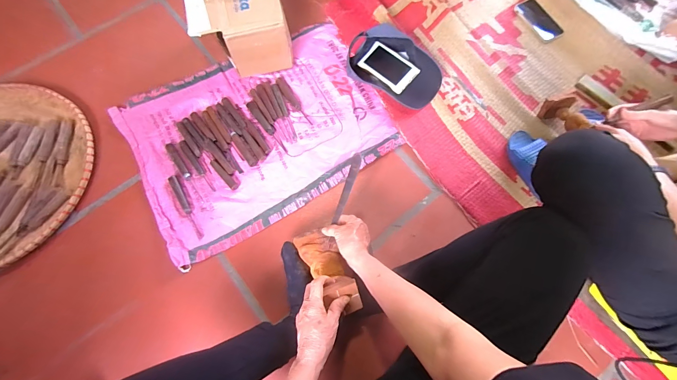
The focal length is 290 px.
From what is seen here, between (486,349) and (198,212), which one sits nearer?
(486,349)

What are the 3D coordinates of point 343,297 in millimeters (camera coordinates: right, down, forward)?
(8, 192, 523)

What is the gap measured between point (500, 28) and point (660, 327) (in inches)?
32.47

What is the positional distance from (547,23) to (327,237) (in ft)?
3.116

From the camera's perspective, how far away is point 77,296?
660 millimetres

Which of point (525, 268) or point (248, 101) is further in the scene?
point (248, 101)

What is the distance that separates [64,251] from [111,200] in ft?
0.486

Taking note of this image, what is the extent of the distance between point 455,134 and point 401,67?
0.757ft

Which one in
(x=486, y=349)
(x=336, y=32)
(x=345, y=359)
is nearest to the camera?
(x=486, y=349)

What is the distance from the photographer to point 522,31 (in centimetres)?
88.8

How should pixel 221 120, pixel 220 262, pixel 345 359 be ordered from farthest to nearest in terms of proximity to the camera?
1. pixel 221 120
2. pixel 220 262
3. pixel 345 359

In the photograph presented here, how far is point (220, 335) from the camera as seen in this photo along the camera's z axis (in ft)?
2.023

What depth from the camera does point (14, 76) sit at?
786 mm

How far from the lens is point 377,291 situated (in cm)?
47.5

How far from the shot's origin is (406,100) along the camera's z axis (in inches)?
31.85

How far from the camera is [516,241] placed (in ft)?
1.386

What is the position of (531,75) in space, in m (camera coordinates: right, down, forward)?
(0.554, -0.329, 0.845)

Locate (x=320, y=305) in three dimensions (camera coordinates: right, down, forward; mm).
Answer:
(-30, 195, 494)

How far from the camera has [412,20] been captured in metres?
0.900

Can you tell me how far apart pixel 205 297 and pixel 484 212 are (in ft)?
2.233

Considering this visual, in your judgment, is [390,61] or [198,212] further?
[390,61]

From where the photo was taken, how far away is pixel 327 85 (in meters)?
0.827

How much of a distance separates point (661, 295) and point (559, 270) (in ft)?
0.644
